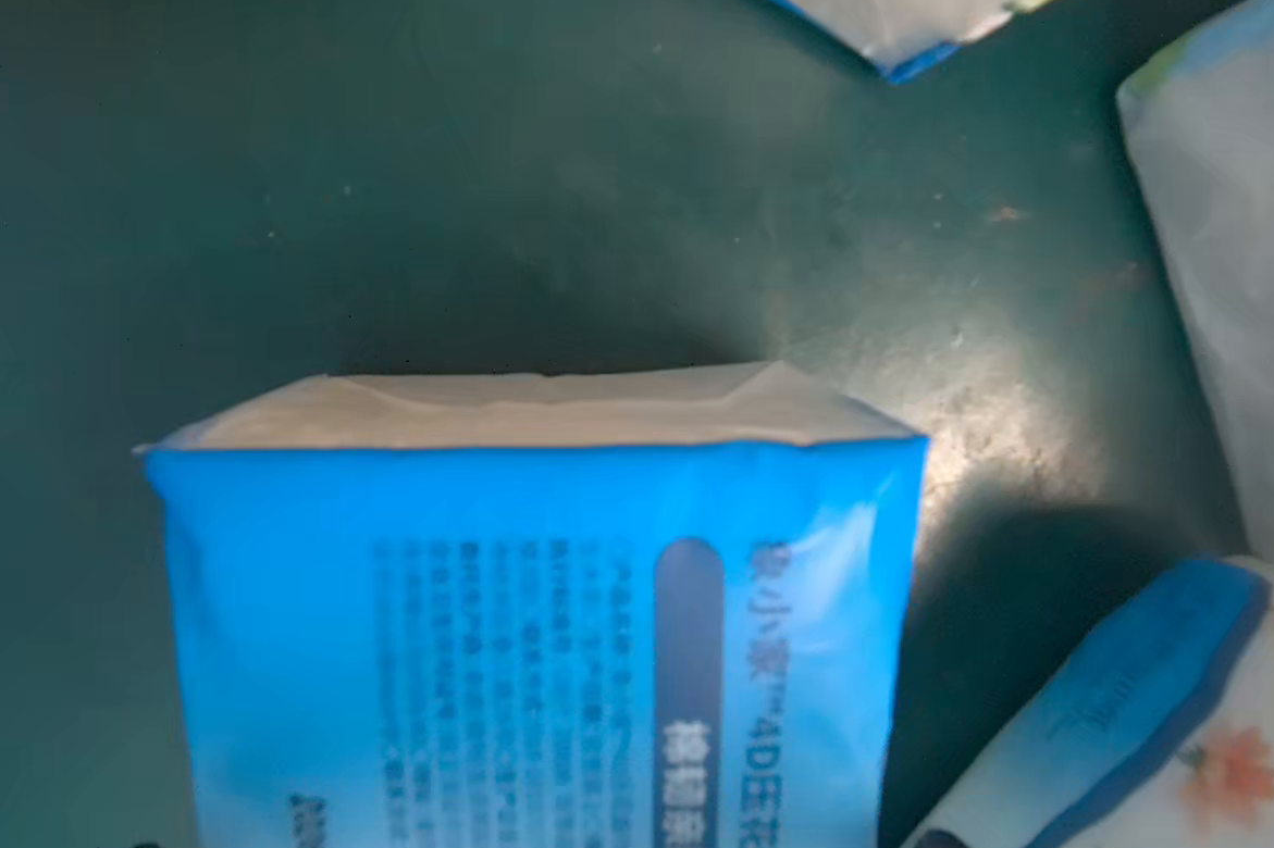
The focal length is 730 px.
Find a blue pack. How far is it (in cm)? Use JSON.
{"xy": [539, 694], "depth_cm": 8.2}
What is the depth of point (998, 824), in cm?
14.3
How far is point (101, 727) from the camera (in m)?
0.167
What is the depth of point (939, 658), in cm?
15.4
